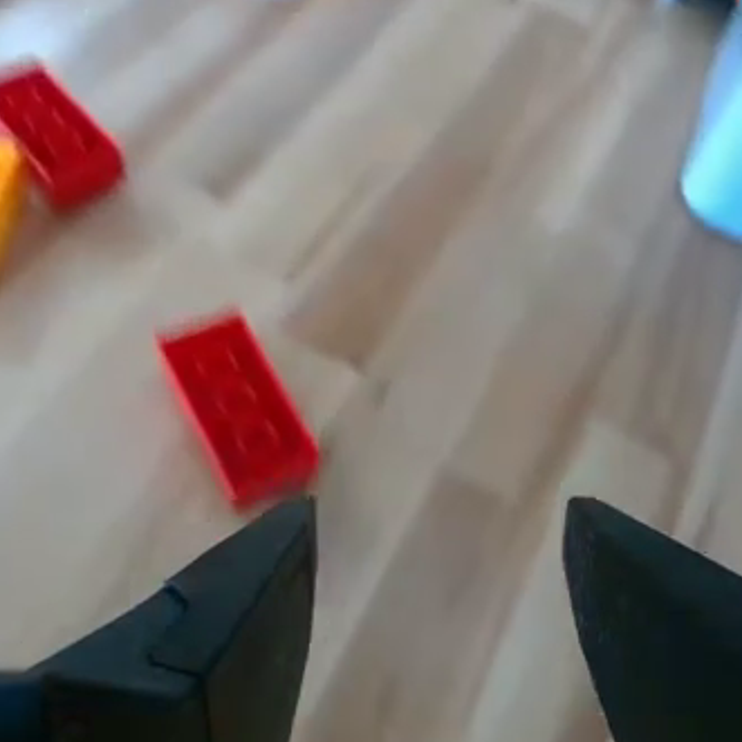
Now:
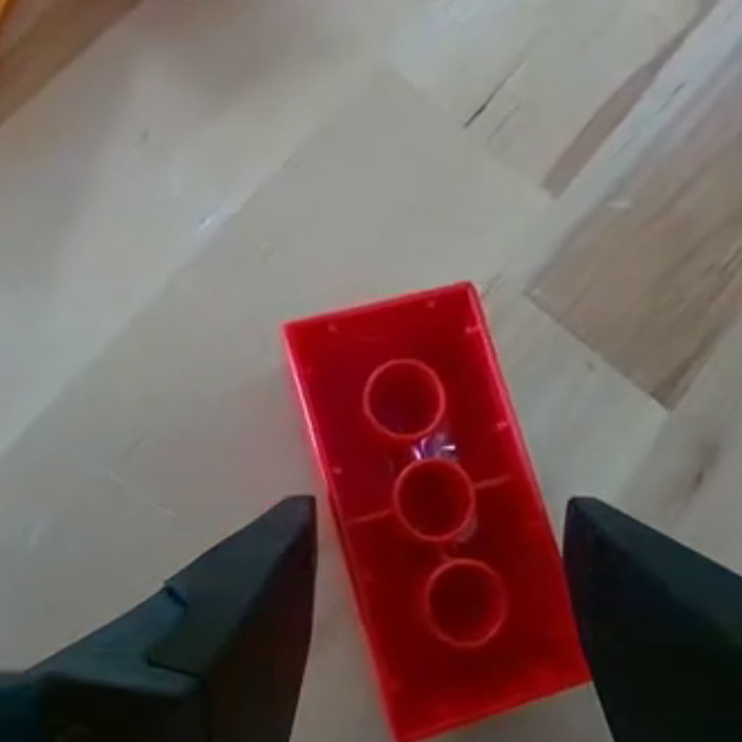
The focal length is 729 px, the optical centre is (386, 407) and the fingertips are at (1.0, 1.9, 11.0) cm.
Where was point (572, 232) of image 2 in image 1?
[301, 298]
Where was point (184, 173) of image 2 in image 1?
[102, 297]
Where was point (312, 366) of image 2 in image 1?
[175, 359]
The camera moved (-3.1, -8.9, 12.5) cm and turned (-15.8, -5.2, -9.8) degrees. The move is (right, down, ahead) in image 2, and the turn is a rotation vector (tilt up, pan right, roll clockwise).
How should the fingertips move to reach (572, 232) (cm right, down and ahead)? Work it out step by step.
Match in image 1: (301, 298)
Lens distortion: small
With the camera's turn undone = (301, 298) rotated by (15.8, 5.2, 9.8) degrees = (403, 71)
Parallax in x = 403 − 572 = -169 px
Pixels from centre = 403 − 386 = 17 px
Depth = (focal length × move right − pixels from centre × move ahead) / parallax = (729 × (-3.1) − 17 × 12.5) / (-169) = (-2259.9 − 212.5) / (-169) = -2472.4 / (-169) = 14.6 cm
Right of the camera = (x − centre x) × depth / focal length = (572 − 386) × 14.6 / 729 = 3.7 cm
Down from the camera = (y − centre y) × depth / focal length = (232 − 407) × 14.6 / 729 = -3.5 cm
Offset = (right, down, depth) − fingertips = (3.7, -3.5, 14.6) − (1.0, 1.9, 11.0) = (2.7, -5.4, 3.6) cm
Between the fingers? no
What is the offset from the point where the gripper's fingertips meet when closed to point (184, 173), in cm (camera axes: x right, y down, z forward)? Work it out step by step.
Match in image 1: (102, 297)
Lens distortion: small
With the camera's turn undone = (102, 297) rotated by (15.8, 5.2, 9.8) degrees = (195, 38)
Parallax in y = 38 − 173 = -135 px
Pixels from centre = 38 − 407 = -369 px
Depth = (focal length × move down − pixels from centre × move ahead) / parallax = (729 × (-8.9) − (-369) × 12.5) / (-135) = (-6488.1 − (-4612.5)) / (-135) = -1875.6 / (-135) = 13.9 cm
Right of the camera = (x − centre x) × depth / focal length = (184 − 386) × 13.9 / 729 = -3.9 cm
Down from the camera = (y − centre y) × depth / focal length = (173 − 407) × 13.9 / 729 = -4.5 cm
Offset = (right, down, depth) − fingertips = (-3.9, -4.5, 13.9) − (1.0, 1.9, 11.0) = (-4.9, -6.4, 2.9) cm
Between the fingers? no
